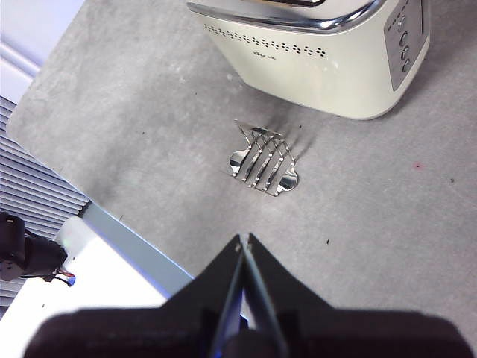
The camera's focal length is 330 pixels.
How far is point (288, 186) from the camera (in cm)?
44.7
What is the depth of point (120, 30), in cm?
76.3
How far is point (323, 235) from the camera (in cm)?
40.4
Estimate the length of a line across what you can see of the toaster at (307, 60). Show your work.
Real span ~ 24.1 cm
Opposite edges: (226, 60), (422, 60)
Apparent span = 422 - 226 = 196 px
